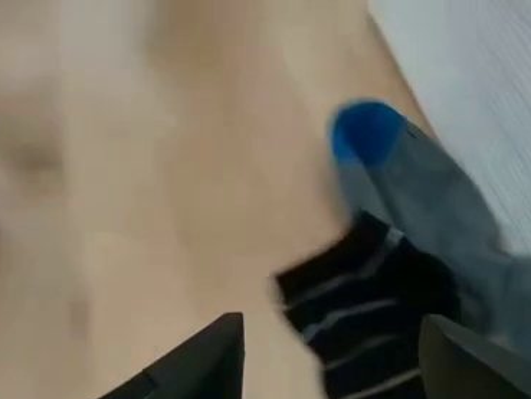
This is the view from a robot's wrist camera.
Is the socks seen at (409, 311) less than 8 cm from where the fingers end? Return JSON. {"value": false}
